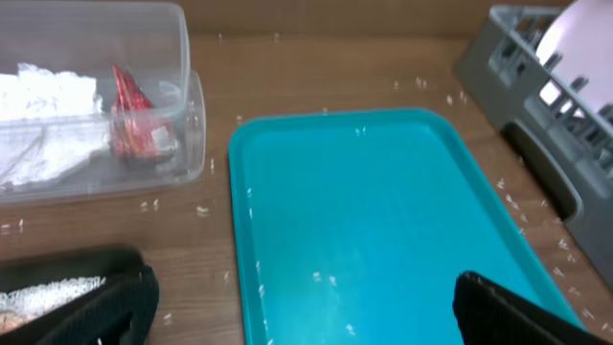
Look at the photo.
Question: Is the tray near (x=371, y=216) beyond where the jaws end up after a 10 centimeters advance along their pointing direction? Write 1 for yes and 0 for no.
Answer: 1

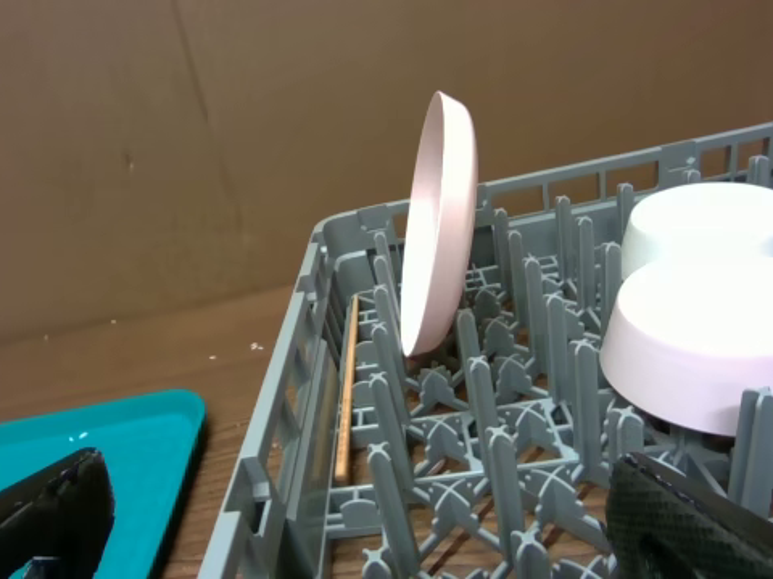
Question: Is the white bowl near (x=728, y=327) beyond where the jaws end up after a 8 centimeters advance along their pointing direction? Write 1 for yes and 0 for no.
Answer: 1

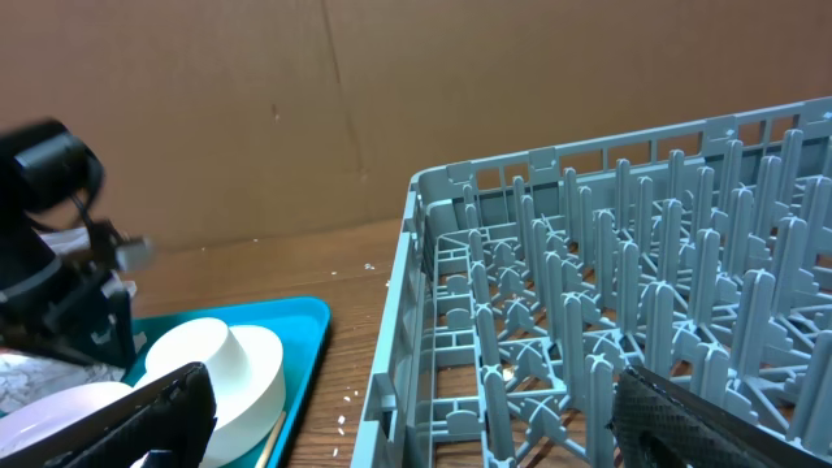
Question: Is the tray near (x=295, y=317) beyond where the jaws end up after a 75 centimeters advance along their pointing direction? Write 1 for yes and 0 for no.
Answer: 0

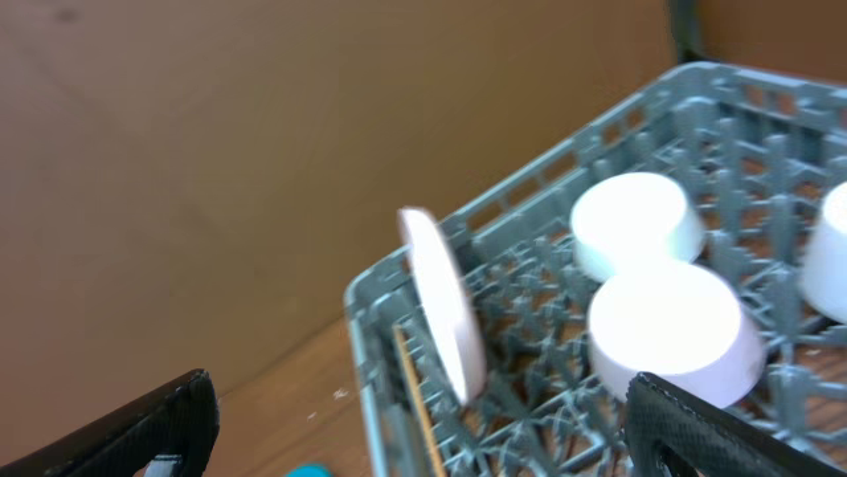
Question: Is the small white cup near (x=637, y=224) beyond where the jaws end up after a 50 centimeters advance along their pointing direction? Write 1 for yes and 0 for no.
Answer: 0

